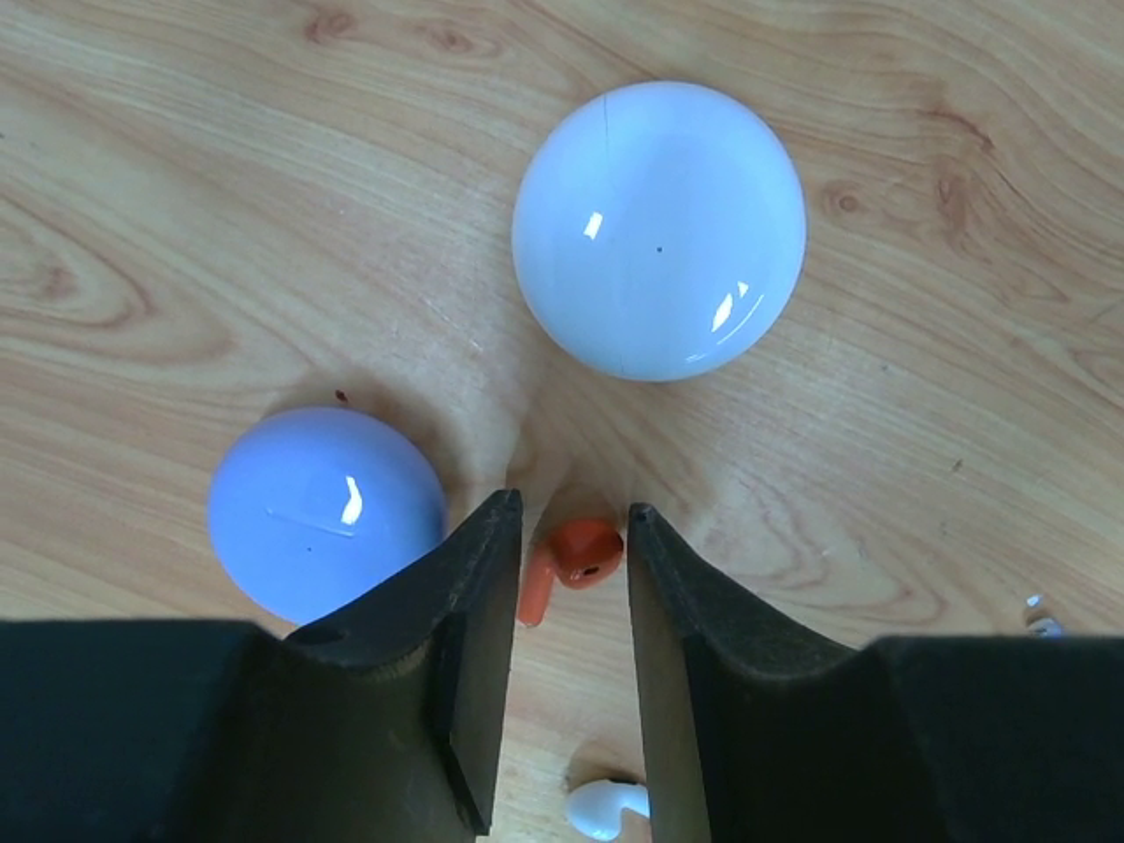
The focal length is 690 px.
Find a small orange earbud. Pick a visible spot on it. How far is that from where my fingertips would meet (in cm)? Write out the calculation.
Where the fingertips would meet: at (569, 513), depth: about 14.9 cm
Small orange earbud: at (583, 552), depth: about 15.0 cm
Ahead = object depth - fingertip depth = 15.0 - 14.9 = 0.1 cm
Right of the fingertips: about 0.3 cm
Down from the fingertips: about 0.9 cm
Distance = sqrt(ahead^2 + right^2 + down^2) = sqrt(0.1^2 + 0.3^2 + 0.9^2) = 1.0 cm
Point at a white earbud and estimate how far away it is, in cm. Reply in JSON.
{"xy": [594, 806], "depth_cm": 17.7}
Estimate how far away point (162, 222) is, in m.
0.13
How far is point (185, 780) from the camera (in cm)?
3.2
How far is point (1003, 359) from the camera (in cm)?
13.4
